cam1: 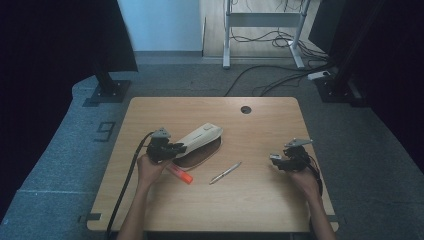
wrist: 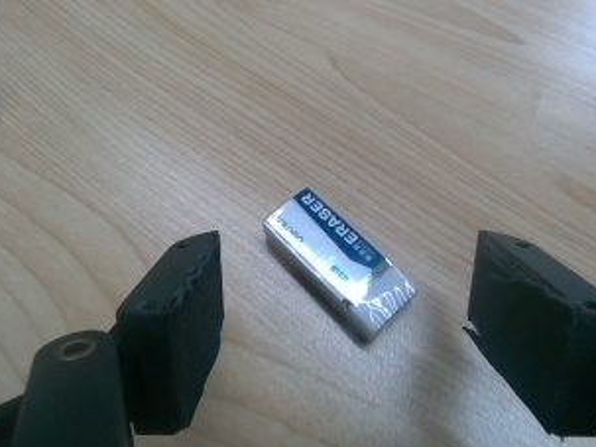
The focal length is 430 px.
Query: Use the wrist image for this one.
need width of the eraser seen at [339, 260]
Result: approx. 0.7 in
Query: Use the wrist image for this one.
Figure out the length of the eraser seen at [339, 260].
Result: approx. 1.7 in
